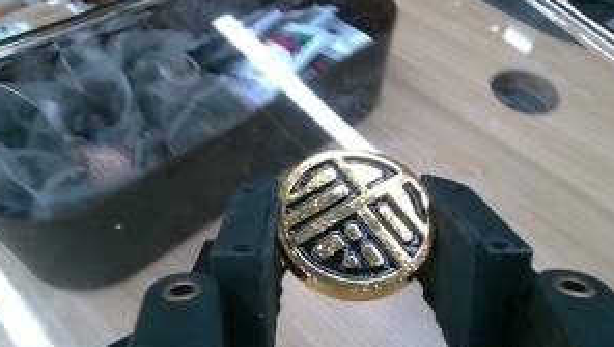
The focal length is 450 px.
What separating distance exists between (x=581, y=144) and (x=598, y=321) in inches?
11.15

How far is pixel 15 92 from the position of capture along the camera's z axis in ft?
0.773

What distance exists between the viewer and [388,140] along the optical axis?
0.296 metres

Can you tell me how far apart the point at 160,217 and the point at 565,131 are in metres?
0.266

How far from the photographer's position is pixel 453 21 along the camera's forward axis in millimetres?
385

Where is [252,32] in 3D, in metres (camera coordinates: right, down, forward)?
(-0.034, -0.088, 0.282)

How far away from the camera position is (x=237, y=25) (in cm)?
28.7

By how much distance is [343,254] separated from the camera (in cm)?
8.6

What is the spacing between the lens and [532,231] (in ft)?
0.836

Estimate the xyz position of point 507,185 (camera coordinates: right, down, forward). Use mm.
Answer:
(123, 8, 275)

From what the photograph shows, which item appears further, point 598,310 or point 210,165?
point 210,165

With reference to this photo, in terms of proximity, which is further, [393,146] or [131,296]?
[393,146]

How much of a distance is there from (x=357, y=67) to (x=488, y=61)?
0.149 metres

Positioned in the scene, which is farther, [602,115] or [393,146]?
[602,115]

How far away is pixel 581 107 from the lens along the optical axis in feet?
1.055

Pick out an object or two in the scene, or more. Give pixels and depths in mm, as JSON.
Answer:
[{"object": "gold knob", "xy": [353, 223], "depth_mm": 89}]

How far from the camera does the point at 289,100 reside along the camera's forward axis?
0.758 ft

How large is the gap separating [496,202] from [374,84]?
0.104 m
